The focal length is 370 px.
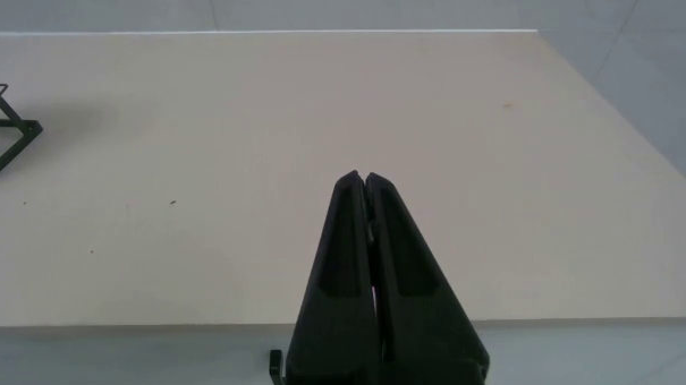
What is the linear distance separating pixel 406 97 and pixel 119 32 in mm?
540

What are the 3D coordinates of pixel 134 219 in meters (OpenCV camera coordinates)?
(-0.207, 0.026, 0.360)

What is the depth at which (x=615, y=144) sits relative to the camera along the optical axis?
44.6 centimetres

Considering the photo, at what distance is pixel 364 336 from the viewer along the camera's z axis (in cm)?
6.5

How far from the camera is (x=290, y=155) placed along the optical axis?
0.43 meters

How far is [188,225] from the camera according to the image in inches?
13.99

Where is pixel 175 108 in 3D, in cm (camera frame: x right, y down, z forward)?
(-22.6, -11.3, 49.2)

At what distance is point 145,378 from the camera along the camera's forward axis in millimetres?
326

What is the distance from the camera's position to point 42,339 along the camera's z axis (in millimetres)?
292

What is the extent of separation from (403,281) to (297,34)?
65.5 cm

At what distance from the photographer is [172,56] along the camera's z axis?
23.52 inches

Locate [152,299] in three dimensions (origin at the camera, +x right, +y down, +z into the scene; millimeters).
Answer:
(-158, 89, 302)

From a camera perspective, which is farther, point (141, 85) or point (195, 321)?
point (141, 85)

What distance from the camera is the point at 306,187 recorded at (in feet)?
1.28

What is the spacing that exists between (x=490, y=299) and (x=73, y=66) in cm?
67.7

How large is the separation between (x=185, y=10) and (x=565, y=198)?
0.65 meters

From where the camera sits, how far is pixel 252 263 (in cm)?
32.7

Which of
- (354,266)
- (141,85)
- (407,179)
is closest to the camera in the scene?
(354,266)

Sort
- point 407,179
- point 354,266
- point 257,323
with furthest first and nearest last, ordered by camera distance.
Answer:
point 407,179, point 257,323, point 354,266

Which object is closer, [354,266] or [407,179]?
[354,266]

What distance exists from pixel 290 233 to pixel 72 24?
2.096 ft

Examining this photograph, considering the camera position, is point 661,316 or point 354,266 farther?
point 661,316

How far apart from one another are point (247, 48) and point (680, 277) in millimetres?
623
